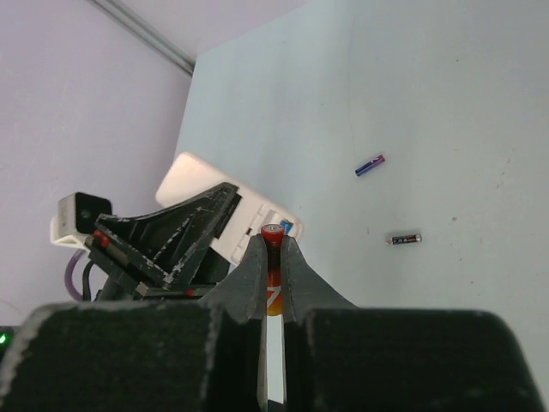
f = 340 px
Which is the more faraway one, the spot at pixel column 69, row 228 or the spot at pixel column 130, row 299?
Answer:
the spot at pixel column 69, row 228
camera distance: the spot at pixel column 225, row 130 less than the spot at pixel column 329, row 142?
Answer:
no
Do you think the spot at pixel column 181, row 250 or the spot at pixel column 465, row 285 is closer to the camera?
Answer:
the spot at pixel column 181, row 250
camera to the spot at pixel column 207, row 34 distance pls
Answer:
around 0.770 m
